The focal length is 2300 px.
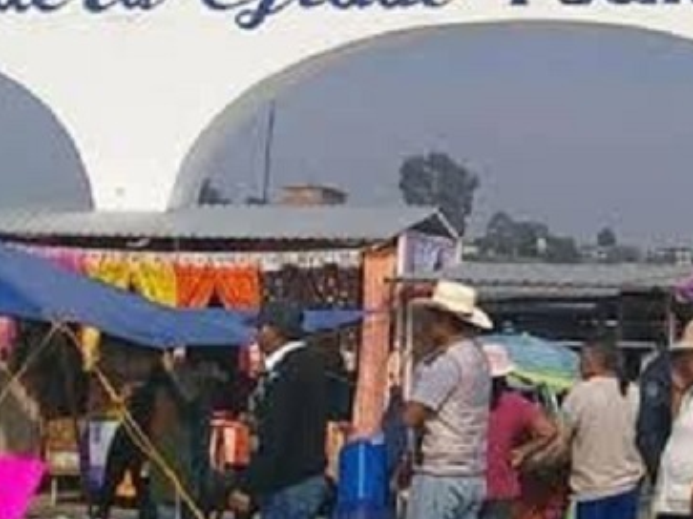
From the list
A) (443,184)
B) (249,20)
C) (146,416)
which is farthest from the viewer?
(443,184)

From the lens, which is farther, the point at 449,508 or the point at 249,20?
the point at 249,20

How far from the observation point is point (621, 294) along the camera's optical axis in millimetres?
18191

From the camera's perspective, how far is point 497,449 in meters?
12.6

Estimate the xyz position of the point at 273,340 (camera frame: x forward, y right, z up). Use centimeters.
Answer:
(1173, -36, -41)

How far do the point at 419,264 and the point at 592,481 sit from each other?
11092 millimetres

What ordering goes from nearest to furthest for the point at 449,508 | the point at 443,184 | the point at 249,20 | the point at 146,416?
1. the point at 449,508
2. the point at 146,416
3. the point at 249,20
4. the point at 443,184

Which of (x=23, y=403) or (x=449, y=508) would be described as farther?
(x=23, y=403)

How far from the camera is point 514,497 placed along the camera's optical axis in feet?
41.6

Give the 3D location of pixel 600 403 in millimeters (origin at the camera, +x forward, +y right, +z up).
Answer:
(11992, 1325, -755)

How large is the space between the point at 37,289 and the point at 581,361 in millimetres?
4697

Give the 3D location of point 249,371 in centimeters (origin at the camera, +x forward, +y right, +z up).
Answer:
(2283, -95, -109)

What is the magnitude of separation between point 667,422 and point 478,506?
2.98 meters

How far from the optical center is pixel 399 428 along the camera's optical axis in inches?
612

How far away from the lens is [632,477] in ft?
39.8

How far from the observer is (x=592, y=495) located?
1213 cm

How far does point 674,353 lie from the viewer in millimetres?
11842

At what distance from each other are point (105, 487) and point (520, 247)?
2927 centimetres

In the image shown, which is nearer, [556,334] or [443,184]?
[556,334]

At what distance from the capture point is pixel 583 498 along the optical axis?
479 inches

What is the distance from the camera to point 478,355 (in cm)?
1137

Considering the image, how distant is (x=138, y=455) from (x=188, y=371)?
1.31 metres

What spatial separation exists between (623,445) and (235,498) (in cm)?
632
